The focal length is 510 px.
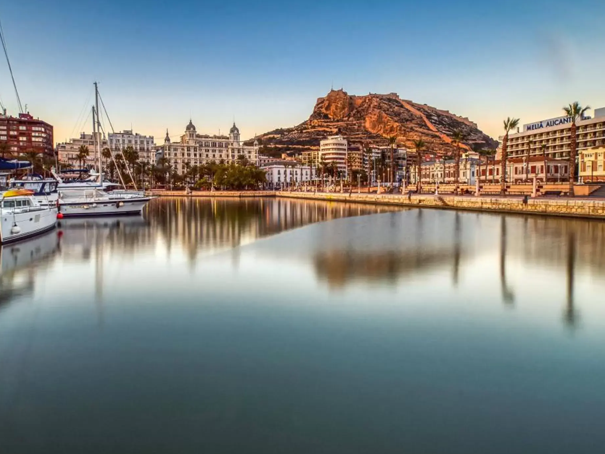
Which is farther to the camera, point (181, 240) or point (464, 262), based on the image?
point (181, 240)

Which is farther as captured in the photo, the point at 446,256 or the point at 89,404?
the point at 446,256

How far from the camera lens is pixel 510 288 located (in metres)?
14.1

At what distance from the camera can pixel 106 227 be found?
3344 centimetres

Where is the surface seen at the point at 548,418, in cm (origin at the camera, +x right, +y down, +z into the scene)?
(298, 233, 628)

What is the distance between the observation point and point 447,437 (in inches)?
228

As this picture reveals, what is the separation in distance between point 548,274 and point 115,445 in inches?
566

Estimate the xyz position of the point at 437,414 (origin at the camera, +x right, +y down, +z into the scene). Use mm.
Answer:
(1673, 2331, 6386)

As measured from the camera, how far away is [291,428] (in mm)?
5980

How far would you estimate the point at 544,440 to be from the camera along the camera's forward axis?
18.9 ft

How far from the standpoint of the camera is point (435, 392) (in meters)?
7.02

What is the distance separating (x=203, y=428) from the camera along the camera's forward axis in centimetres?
596

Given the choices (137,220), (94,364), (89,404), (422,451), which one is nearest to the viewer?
(422,451)

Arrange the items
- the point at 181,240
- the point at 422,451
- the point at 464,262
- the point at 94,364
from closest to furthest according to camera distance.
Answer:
the point at 422,451, the point at 94,364, the point at 464,262, the point at 181,240

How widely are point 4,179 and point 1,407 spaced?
27351 mm

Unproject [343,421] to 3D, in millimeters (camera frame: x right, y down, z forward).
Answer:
(484, 2345, 6139)

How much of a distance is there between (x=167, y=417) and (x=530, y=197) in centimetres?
4626

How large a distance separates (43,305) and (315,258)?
33.0 ft

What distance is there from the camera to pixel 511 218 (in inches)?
1579

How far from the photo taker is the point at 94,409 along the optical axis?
646 centimetres

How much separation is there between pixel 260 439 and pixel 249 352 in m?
3.01

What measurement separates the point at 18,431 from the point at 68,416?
0.55 meters

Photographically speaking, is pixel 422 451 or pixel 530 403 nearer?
pixel 422 451
